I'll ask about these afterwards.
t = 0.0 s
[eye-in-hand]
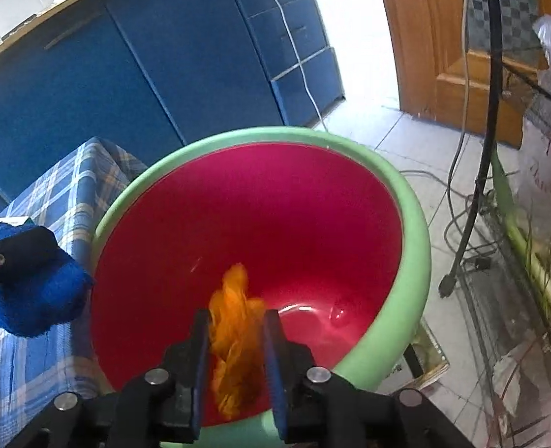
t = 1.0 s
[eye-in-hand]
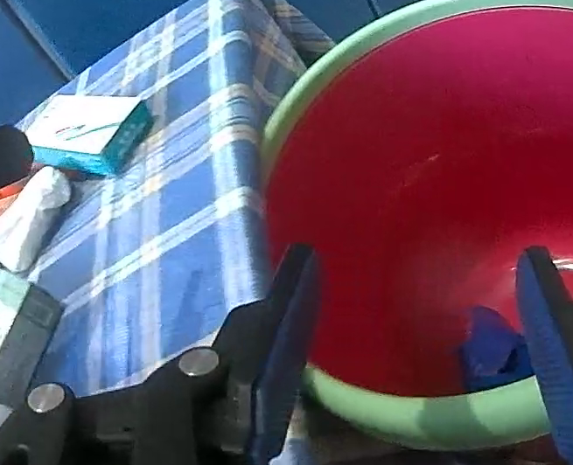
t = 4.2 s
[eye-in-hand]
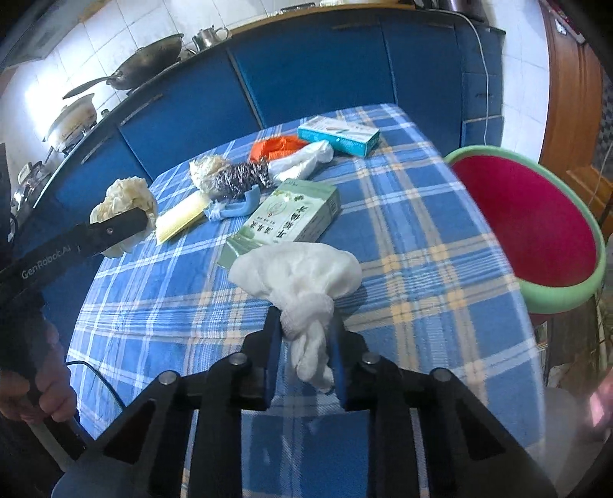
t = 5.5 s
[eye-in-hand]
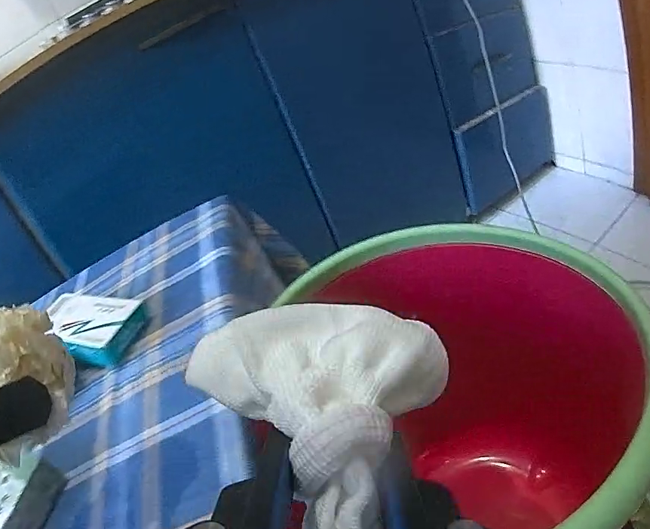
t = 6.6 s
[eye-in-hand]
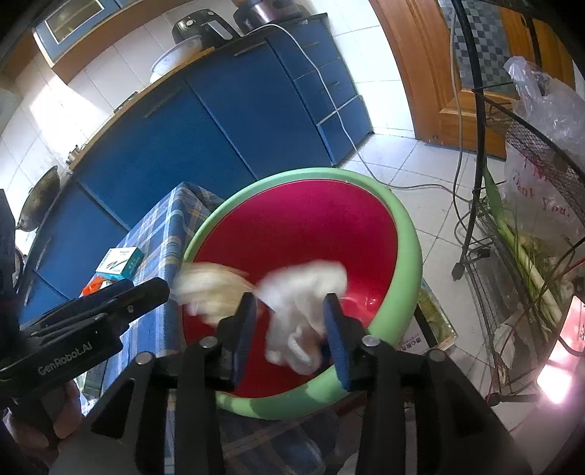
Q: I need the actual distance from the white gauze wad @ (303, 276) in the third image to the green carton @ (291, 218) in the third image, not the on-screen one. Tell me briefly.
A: Just about 2.6 inches.
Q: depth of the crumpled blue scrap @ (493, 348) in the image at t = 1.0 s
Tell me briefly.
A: It's 13.8 inches away.
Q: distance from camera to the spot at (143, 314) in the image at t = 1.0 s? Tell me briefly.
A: Its depth is about 9.1 inches.
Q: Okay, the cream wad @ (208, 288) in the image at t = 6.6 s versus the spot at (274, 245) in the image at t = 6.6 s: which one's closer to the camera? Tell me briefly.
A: It looks like the cream wad @ (208, 288) in the image at t = 6.6 s is nearer.
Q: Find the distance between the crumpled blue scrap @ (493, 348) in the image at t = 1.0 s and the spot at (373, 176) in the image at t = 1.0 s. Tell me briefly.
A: Best guess: 5.8 inches.
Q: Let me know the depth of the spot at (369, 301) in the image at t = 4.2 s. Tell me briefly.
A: Maybe 5.6 inches.
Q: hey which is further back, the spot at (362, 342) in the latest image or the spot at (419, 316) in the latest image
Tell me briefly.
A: The spot at (419, 316) in the latest image is deeper.
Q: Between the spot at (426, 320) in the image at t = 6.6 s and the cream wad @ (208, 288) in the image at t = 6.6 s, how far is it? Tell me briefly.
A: approx 12.6 inches
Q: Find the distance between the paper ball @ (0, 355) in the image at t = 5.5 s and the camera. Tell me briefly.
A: I'd estimate 5.2 inches.
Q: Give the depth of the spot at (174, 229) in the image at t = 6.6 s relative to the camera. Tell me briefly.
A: Depth: 10.5 inches.
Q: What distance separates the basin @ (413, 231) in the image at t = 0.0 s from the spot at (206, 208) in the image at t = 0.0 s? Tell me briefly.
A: That's roughly 8.2 inches.
